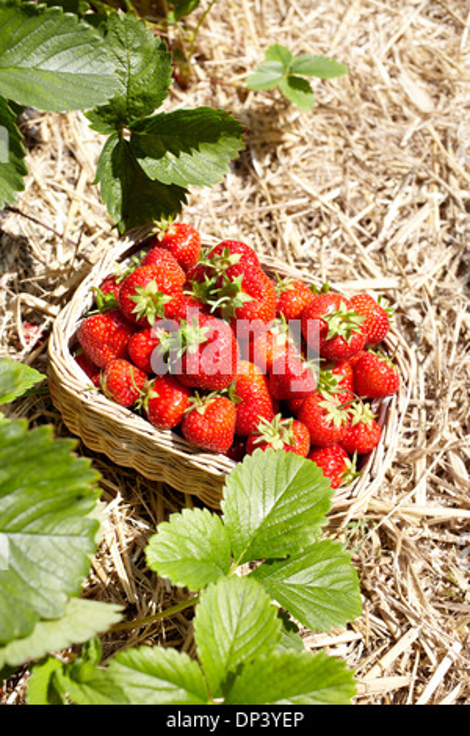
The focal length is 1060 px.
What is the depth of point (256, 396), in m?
0.736
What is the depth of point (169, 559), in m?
0.641
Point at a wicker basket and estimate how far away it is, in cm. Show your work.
Location: (171, 445)
Opposite edges: (49, 376), (390, 461)
Span in pixels = sqrt((390 - 49)^2 + (461 - 376)^2) = 351 px
Physical span: about 24.2 cm
Distance from the camera = focal length * physical span / span in pixels = 1060 * 24.2 / 351 = 73.1 cm
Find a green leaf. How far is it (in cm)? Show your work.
Location: (293, 680)
Opposite edges: (234, 683), (353, 678)
Span in pixels = sqrt((353 - 234)^2 + (683 - 678)^2) = 119 px
Physical span: about 6.7 cm
Distance from the camera = focal length * physical span / span in pixels = 1060 * 6.7 / 119 = 59.7 cm
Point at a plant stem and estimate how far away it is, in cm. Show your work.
Location: (155, 616)
Opposite edges: (108, 631), (198, 600)
Span in pixels = sqrt((198 - 108)^2 + (631 - 600)^2) = 95 px
Physical span: about 6.1 cm
Distance from the camera = focal length * physical span / span in pixels = 1060 * 6.1 / 95 = 68.1 cm
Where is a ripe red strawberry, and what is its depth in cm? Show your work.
Location: (204, 353)
Opposite edges: (195, 315), (213, 390)
Span in pixels = sqrt((213 - 195)^2 + (390 - 315)^2) = 77 px
Physical span: about 5.2 cm
Distance from the camera = focal length * physical span / span in pixels = 1060 * 5.2 / 77 = 71.6 cm
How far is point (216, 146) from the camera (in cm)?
77.4
